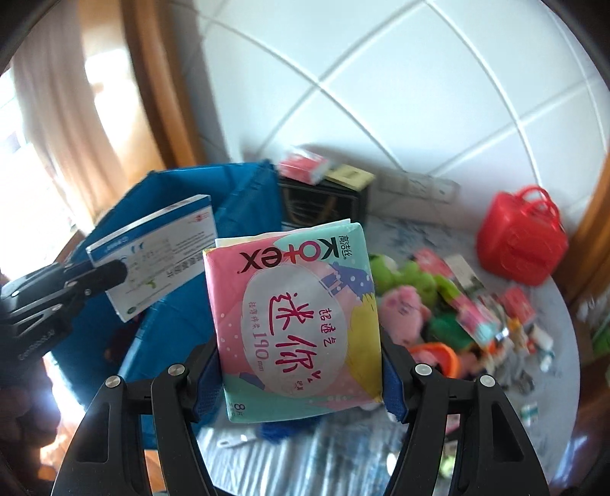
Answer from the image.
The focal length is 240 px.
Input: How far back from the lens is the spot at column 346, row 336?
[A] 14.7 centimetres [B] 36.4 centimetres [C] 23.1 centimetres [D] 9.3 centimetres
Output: D
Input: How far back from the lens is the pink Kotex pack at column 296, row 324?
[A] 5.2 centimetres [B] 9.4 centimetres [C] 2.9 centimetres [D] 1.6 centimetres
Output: B
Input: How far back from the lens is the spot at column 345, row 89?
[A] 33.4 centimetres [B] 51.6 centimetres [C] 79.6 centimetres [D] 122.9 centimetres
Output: B
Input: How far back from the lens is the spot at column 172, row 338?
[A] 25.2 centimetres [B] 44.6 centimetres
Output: A
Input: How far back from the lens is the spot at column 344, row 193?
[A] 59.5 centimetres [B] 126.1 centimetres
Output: A
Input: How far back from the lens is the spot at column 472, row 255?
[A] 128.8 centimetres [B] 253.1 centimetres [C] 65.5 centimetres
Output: C
